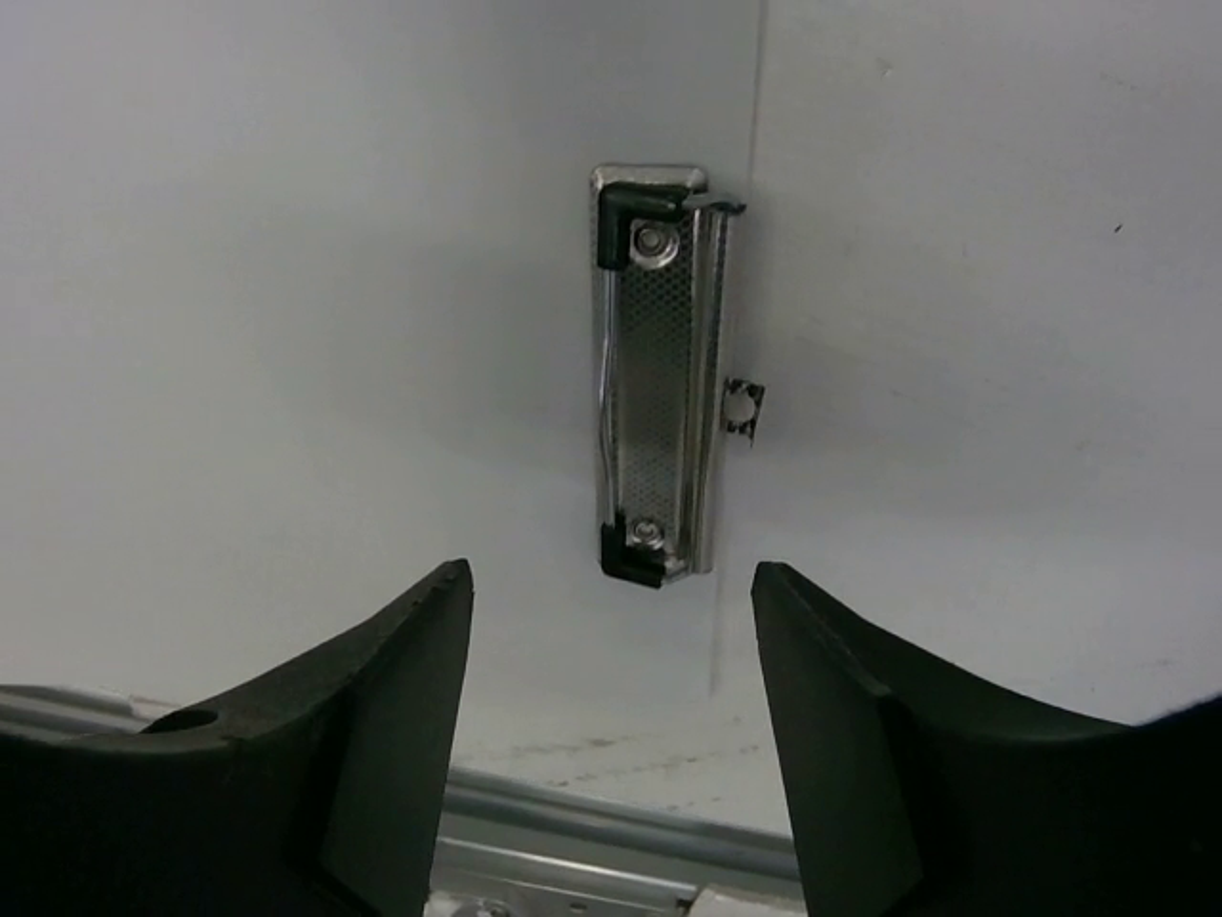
Quick check: width of the metal clip seen at [659, 224]? [m] Answer in a sentence.
Answer: Measured across, the metal clip seen at [659, 224] comes to 0.027 meters.
